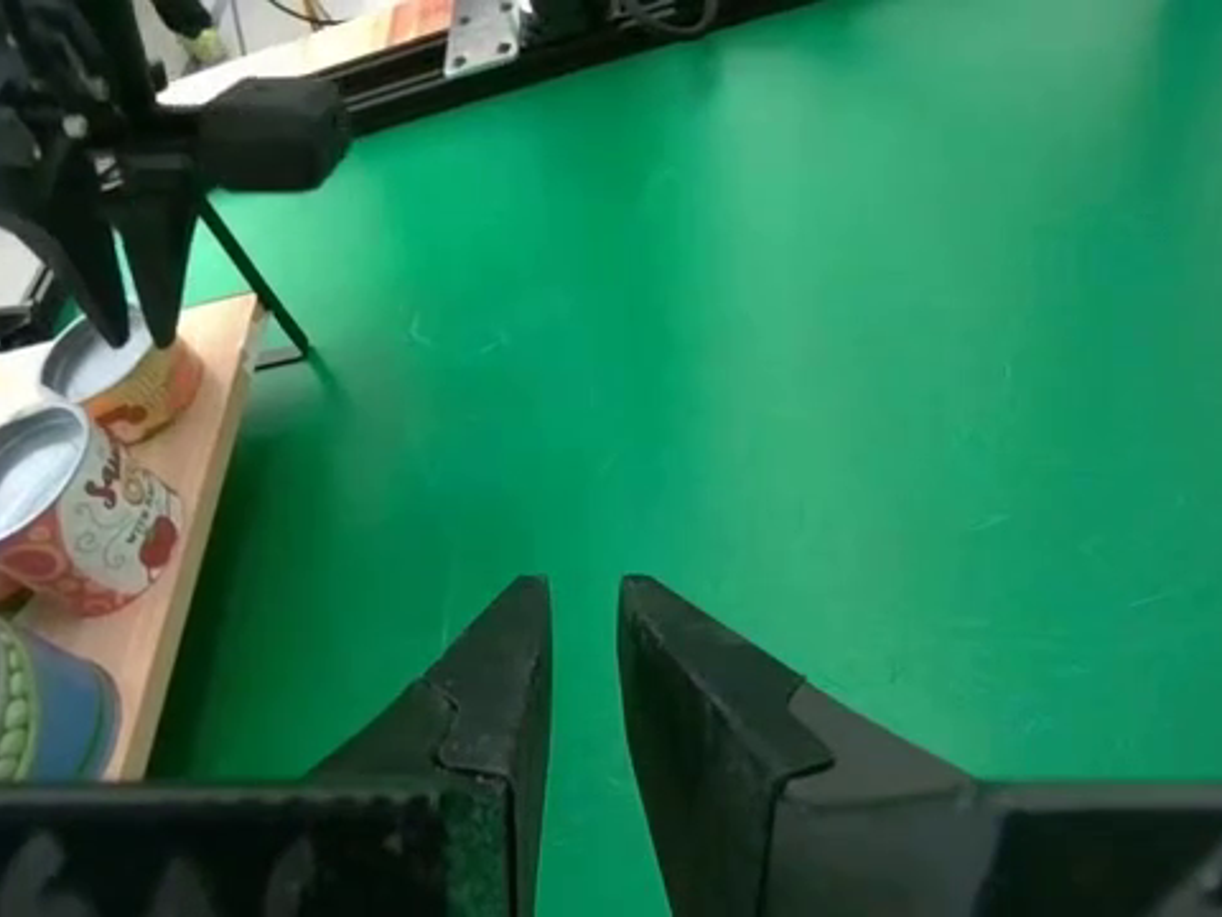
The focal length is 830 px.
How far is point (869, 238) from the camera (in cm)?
36.2
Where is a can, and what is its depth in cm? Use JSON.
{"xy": [57, 508], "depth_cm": 28.0}
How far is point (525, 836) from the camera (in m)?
0.07
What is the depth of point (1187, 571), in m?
0.25
